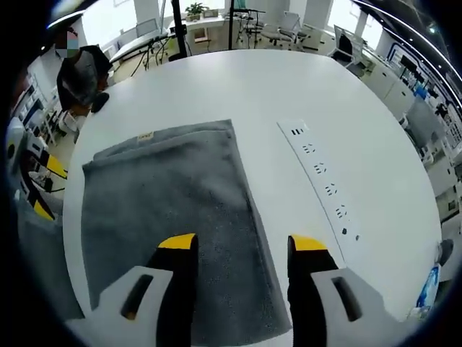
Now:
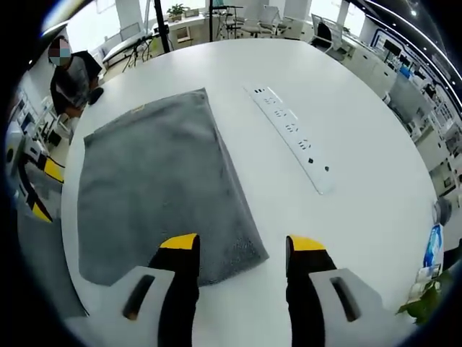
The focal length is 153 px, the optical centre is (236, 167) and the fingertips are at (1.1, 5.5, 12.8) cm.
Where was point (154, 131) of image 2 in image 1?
[166, 178]
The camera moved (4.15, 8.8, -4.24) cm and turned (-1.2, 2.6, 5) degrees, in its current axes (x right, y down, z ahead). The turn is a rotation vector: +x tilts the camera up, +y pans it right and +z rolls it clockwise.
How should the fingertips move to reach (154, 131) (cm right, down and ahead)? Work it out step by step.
Same point in image 1: (166, 178)
Lens distortion: too large to triangulate
Estimated depth ≈ 25.9 cm
Right of the camera ≈ -15.9 cm
Down from the camera ≈ -7.1 cm
Offset = (right, down, depth) - fingertips = (-15.9, -7.1, 25.9) - (1.1, 5.5, 12.8) = (-17.0, -12.6, 13.1) cm
Between the fingers? no
